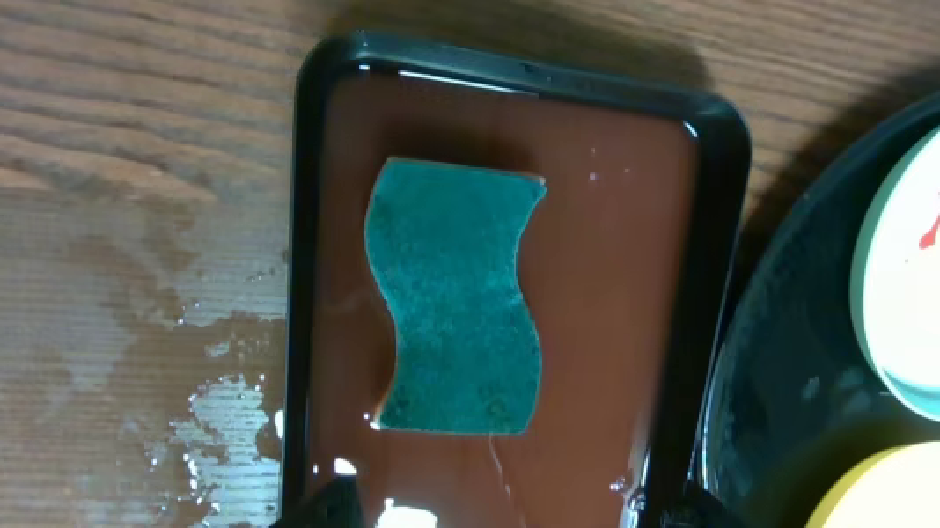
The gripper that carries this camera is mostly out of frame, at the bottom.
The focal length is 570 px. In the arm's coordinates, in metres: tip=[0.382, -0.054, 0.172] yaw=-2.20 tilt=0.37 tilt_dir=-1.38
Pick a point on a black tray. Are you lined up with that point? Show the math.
Black tray: at (388, 53)
Where the gripper would land: (419, 318)
Gap right in the picture ≈ -0.010 m
Gap up in the picture ≈ 0.107 m
Picture right, in the arm's axes = (cos(yaw), sin(yaw)) = (cos(-2.20), sin(-2.20)) = (-0.589, -0.808)
Picture up, in the arm's axes = (-sin(yaw), cos(yaw)) = (0.808, -0.589)
Move = gap right × picture right + gap up × picture up = -0.010 × (-0.589, -0.808) + 0.107 × (0.808, -0.589) = (0.092, -0.055) m
Goal = tip + move = (0.382, -0.054) + (0.092, -0.055) = (0.474, -0.109) m
Length of the move = √(0.092² + (-0.055)²) = 0.107 m
Lined up (within 0.02 m)? 0.107 ≥ 0.02, so no
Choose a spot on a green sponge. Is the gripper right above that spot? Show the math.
Green sponge: at (449, 210)
Where the gripper would land: (419, 318)
Gap right in the picture ≈ 0.013 m
Gap up in the picture ≈ 0.045 m
Picture right, in the arm's axes = (cos(yaw), sin(yaw)) = (cos(-2.20), sin(-2.20)) = (-0.589, -0.808)
Picture up, in the arm's axes = (-sin(yaw), cos(yaw)) = (0.808, -0.589)
Move = gap right × picture right + gap up × picture up = 0.013 × (-0.589, -0.808) + 0.045 × (0.808, -0.589) = (0.029, -0.037) m
Goal = tip + move = (0.382, -0.054) + (0.029, -0.037) = (0.411, -0.091) m
Length of the move = √(0.029² + (-0.037)²) = 0.047 m
Lined up (within 0.02 m)? 0.047 ≥ 0.02, so no
